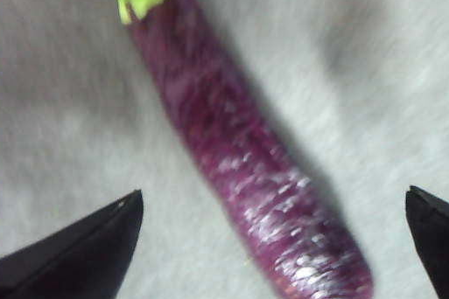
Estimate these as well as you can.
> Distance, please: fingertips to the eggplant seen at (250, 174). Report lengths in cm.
2.1 centimeters
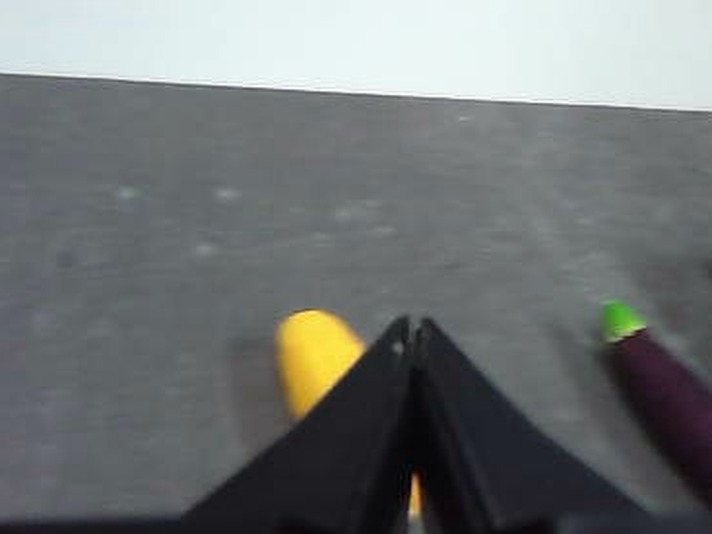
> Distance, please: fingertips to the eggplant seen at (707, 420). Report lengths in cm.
33.4 centimeters
